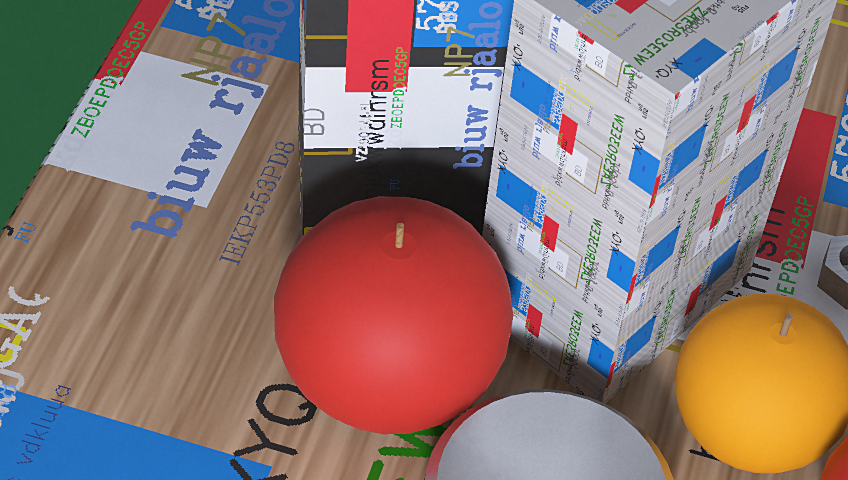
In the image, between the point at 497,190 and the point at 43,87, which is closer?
the point at 497,190

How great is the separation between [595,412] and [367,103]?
0.439 ft

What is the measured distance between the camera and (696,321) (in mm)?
702

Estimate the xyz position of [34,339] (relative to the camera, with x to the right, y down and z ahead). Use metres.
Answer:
(-0.143, 0.037, 0.678)

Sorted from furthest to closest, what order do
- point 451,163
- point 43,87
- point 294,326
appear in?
point 43,87 → point 451,163 → point 294,326

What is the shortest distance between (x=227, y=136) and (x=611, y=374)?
194mm

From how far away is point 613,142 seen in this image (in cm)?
58.0

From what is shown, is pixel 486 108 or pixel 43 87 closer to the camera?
pixel 486 108

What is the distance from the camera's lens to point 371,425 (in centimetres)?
63.0

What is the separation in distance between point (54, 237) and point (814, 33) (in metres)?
0.297

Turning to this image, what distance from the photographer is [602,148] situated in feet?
1.920

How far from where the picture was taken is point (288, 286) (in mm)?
628

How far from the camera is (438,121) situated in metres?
0.657

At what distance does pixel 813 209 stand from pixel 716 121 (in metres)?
0.170

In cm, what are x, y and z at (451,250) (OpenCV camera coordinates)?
(0.9, 0.4, 62.0)

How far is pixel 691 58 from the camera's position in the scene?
0.557 meters

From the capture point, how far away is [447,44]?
2.057 ft

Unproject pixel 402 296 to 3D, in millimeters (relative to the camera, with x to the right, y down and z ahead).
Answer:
(-7, 19, 607)

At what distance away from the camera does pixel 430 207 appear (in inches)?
25.08

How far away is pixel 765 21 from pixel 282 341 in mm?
195

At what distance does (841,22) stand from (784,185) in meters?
0.105

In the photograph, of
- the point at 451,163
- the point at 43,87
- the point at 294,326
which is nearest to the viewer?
the point at 294,326
